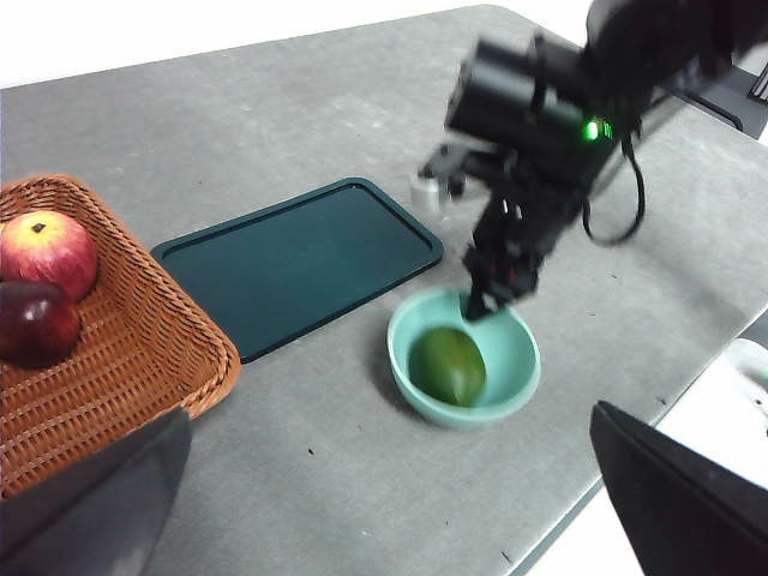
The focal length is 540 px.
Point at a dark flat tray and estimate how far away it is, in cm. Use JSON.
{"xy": [301, 257], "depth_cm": 55.3}
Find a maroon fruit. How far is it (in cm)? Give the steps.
Pixel: (36, 325)
Opposite edges: (40, 282), (40, 367)
Span in the image = 367 - 282 = 85 px
Physical span ~ 6.5 cm
Depth = focal length * physical span / span in the image = 540 * 6.5 / 85 = 41.3 cm
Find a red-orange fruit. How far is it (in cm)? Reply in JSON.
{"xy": [47, 246], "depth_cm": 41.9}
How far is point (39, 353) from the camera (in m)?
0.398
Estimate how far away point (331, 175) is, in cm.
66.2
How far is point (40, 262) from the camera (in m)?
0.413
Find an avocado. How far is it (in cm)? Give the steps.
Pixel: (447, 366)
Opposite edges: (412, 347), (485, 383)
Span in the image = sqrt((485 - 412)**2 + (383 - 347)**2) = 81 px
Physical span ~ 6.7 cm
Depth = focal length * physical span / span in the image = 540 * 6.7 / 81 = 44.7 cm
